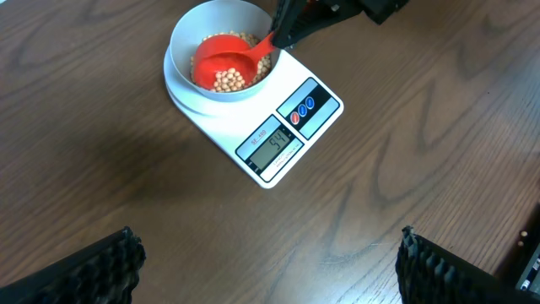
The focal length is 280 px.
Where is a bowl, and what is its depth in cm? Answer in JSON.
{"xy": [220, 16], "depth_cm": 32.5}
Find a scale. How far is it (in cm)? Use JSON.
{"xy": [265, 127], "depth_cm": 33.7}
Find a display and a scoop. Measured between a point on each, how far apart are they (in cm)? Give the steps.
Display: at (278, 140), depth ≈ 33.7 cm
Scoop: at (224, 53), depth ≈ 26.5 cm
Offset across the image ≈ 9.8 cm
Depth offset = 33.7 - 26.5 = 7.2 cm
Straight-line distance = sqrt(offset across the image^2 + depth offset^2) = sqrt(9.8^2 + 7.2^2) = 12.2 cm
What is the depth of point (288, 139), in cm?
33.9
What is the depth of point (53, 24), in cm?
38.7
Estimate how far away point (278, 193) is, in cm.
33.7
